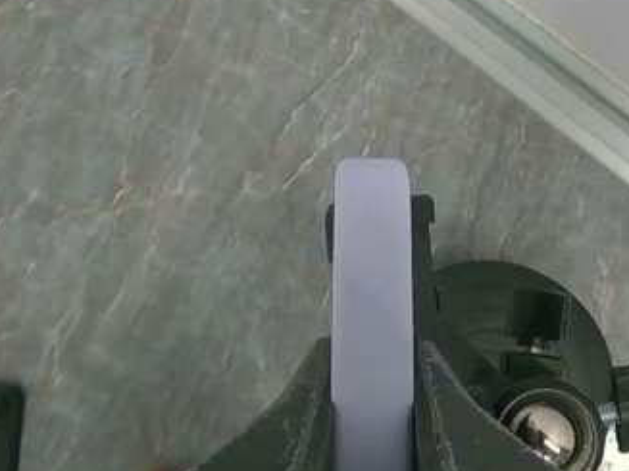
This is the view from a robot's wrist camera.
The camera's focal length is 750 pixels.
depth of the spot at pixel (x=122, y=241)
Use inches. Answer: About 16.1 inches from the camera.
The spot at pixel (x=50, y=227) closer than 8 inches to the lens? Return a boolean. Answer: false
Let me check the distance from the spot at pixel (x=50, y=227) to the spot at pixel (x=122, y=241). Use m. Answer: ~0.042 metres
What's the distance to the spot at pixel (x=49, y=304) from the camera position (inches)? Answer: It's 16.2 inches away.
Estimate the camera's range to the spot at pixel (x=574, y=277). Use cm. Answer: It's roughly 35.7 centimetres from the lens.
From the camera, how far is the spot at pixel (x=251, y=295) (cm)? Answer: The camera is 39.0 centimetres from the spot at pixel (x=251, y=295).
